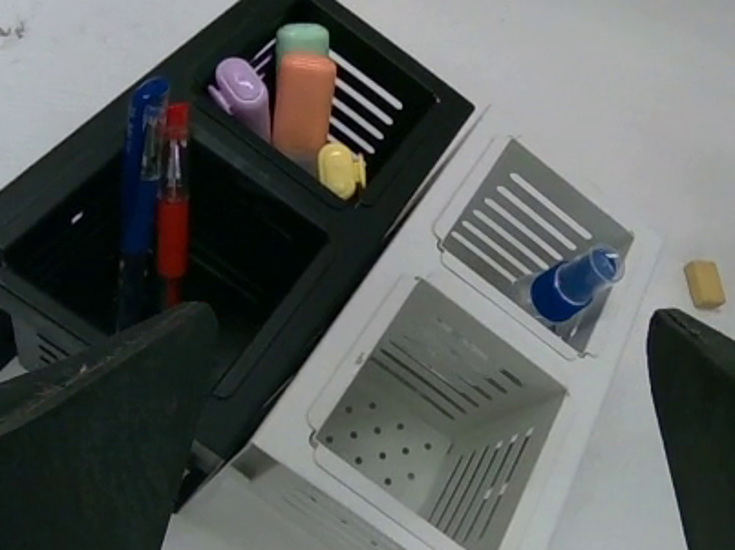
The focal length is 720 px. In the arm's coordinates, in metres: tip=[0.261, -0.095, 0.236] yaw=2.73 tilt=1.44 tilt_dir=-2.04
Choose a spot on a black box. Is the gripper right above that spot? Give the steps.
Black box: pixel (41, 245)
Where the gripper would land: (301, 433)
Offset right in the image ≈ -0.088 m
Offset up in the image ≈ 0.052 m
Image right, in the arm's axes = (cos(yaw), sin(yaw)) = (cos(2.73), sin(2.73)) = (-0.916, 0.400)
Image up, in the arm's axes = (-sin(yaw), cos(yaw)) = (-0.400, -0.916)
Move = offset right * image right + offset up * image up = -0.088 * (-0.916, 0.400) + 0.052 * (-0.400, -0.916) = (0.060, -0.083) m
Goal = tip + move = (0.261, -0.095) + (0.060, -0.083) = (0.321, -0.178) m
Distance to move = sqrt(0.060^2 + (-0.083)^2) = 0.102 m
Lined up (within 0.02 m)? 0.102 >= 0.02, so no
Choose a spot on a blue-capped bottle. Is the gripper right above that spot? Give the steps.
Blue-capped bottle: pixel (575, 285)
Where the gripper would land: (301, 433)
Offset right in the image ≈ 0.102 m
Offset up in the image ≈ 0.069 m
Image right, in the arm's axes = (cos(yaw), sin(yaw)) = (cos(2.73), sin(2.73)) = (-0.916, 0.400)
Image up, in the arm's axes = (-sin(yaw), cos(yaw)) = (-0.400, -0.916)
Move = offset right * image right + offset up * image up = 0.102 * (-0.916, 0.400) + 0.069 * (-0.400, -0.916) = (-0.121, -0.022) m
Goal = tip + move = (0.261, -0.095) + (-0.121, -0.022) = (0.140, -0.117) m
Distance to move = sqrt((-0.121)^2 + (-0.022)^2) = 0.123 m
Lined up (within 0.02 m)? 0.123 >= 0.02, so no
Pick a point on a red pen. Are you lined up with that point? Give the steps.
Red pen: pixel (174, 198)
Where the gripper would land: (301, 433)
Offset right in the image ≈ -0.053 m
Offset up in the image ≈ 0.078 m
Image right, in the arm's axes = (cos(yaw), sin(yaw)) = (cos(2.73), sin(2.73)) = (-0.916, 0.400)
Image up, in the arm's axes = (-sin(yaw), cos(yaw)) = (-0.400, -0.916)
Move = offset right * image right + offset up * image up = -0.053 * (-0.916, 0.400) + 0.078 * (-0.400, -0.916) = (0.017, -0.093) m
Goal = tip + move = (0.261, -0.095) + (0.017, -0.093) = (0.278, -0.188) m
Distance to move = sqrt(0.017^2 + (-0.093)^2) = 0.095 m
Lined up (within 0.02 m)? 0.095 >= 0.02, so no
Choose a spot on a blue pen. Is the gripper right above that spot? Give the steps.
Blue pen: pixel (147, 176)
Where the gripper would land: (301, 433)
Offset right in the image ≈ -0.063 m
Offset up in the image ≈ 0.080 m
Image right, in the arm's axes = (cos(yaw), sin(yaw)) = (cos(2.73), sin(2.73)) = (-0.916, 0.400)
Image up, in the arm's axes = (-sin(yaw), cos(yaw)) = (-0.400, -0.916)
Move = offset right * image right + offset up * image up = -0.063 * (-0.916, 0.400) + 0.080 * (-0.400, -0.916) = (0.026, -0.098) m
Goal = tip + move = (0.261, -0.095) + (0.026, -0.098) = (0.287, -0.193) m
Distance to move = sqrt(0.026^2 + (-0.098)^2) = 0.101 m
Lined up (within 0.02 m)? 0.101 >= 0.02, so no
